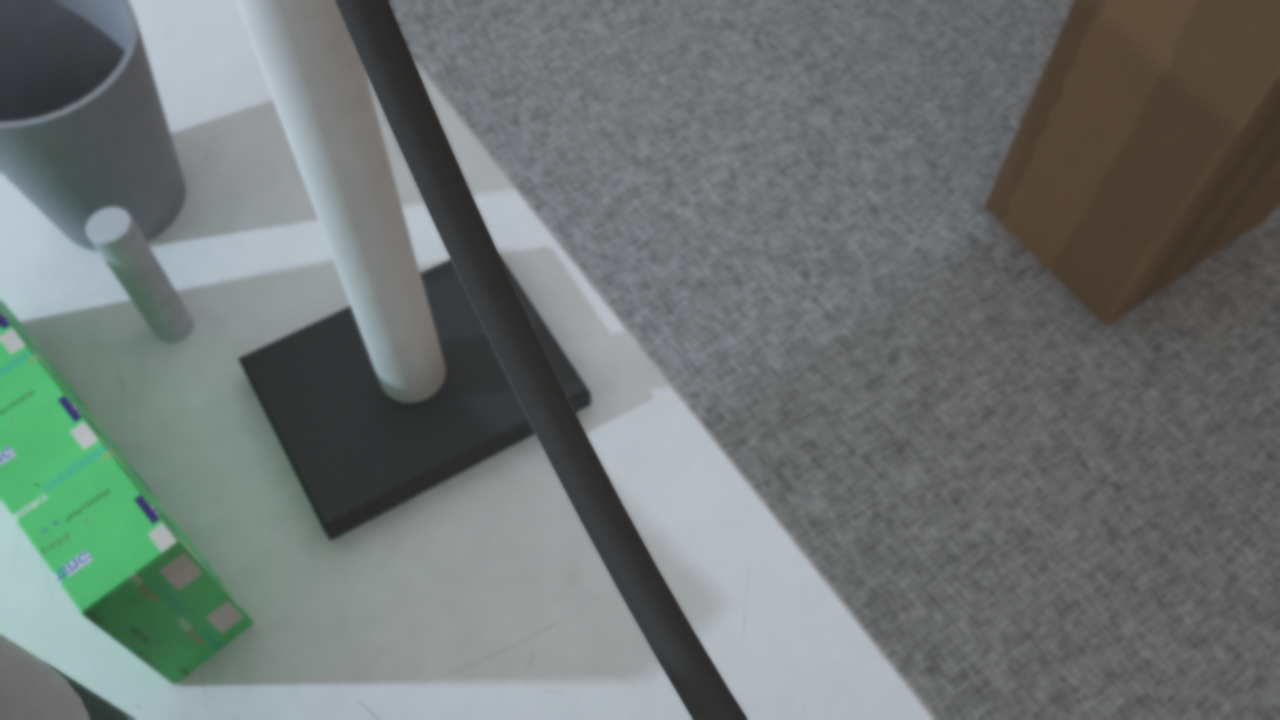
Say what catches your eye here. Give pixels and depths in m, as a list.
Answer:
- cylinder (140, 274): 0.489 m

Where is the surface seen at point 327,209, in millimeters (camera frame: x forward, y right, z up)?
(389, -103, 49)

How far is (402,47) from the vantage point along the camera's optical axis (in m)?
0.245

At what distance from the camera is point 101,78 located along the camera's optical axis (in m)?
0.550

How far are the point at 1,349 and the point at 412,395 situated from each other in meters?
0.154

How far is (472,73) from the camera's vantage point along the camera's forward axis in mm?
1635

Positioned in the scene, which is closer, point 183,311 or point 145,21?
point 183,311

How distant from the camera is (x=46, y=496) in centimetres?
40.1

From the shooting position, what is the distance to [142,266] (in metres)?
0.487

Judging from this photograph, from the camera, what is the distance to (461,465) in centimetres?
49.9

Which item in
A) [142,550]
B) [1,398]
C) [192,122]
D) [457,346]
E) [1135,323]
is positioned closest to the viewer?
[142,550]

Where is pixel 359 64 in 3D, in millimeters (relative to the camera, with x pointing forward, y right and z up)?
(347, -82, 87)

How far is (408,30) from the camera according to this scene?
1.673 metres

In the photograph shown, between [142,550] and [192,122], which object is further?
[192,122]

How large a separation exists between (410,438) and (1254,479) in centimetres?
116.8

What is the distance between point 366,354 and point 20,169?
16.0cm

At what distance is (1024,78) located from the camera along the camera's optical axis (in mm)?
1642

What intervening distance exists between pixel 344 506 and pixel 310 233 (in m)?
0.152
